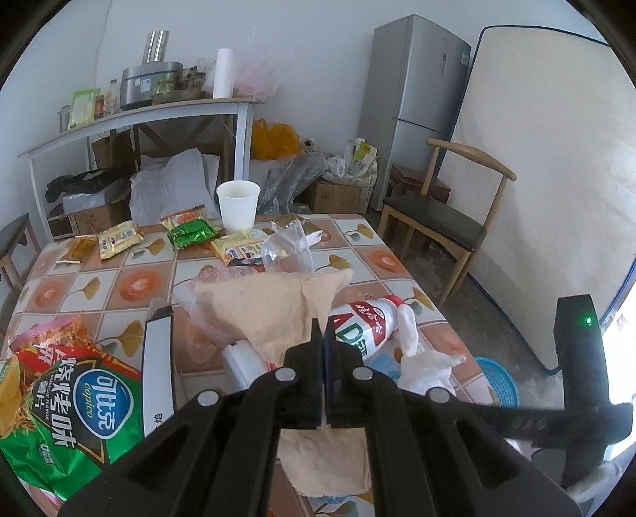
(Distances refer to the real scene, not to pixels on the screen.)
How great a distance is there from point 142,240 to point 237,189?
0.202 meters

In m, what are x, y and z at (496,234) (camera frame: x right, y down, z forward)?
(0.987, -0.180, 1.092)

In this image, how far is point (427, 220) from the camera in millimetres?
812

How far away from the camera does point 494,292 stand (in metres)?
1.111

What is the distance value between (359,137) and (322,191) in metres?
0.885

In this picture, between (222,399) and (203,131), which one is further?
(203,131)

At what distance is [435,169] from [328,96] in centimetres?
106.1

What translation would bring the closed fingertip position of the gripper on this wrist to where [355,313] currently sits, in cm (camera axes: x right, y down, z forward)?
(3.4, 0.8, 8.9)

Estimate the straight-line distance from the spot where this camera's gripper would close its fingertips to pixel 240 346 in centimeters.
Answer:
7.0

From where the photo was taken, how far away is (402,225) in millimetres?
1393

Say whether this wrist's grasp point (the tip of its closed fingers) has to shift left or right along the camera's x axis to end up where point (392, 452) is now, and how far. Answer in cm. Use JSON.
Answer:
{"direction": "right", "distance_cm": 1.8}

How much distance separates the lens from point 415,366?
21.3cm

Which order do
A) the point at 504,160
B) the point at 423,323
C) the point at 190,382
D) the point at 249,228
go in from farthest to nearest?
the point at 504,160 > the point at 249,228 > the point at 423,323 > the point at 190,382

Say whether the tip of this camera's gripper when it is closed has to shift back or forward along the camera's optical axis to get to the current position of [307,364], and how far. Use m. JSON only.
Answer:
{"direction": "back", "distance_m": 0.042}

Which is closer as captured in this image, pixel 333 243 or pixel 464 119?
pixel 333 243

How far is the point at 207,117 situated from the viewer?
132.0 cm

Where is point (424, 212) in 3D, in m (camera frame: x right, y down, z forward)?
(0.409, -0.213, 0.869)

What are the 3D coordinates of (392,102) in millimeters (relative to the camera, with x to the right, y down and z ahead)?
(523, -1165, 1386)

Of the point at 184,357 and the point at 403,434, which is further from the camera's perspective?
the point at 184,357

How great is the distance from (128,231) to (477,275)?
156.8cm

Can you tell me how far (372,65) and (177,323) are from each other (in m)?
2.255

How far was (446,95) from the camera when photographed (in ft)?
4.195

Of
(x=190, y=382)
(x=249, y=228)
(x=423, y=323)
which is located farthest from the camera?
(x=249, y=228)

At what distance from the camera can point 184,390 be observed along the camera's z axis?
18.2cm

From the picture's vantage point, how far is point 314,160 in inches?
50.83

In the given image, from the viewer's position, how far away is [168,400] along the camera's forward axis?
0.102 m

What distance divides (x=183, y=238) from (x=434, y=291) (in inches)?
44.53
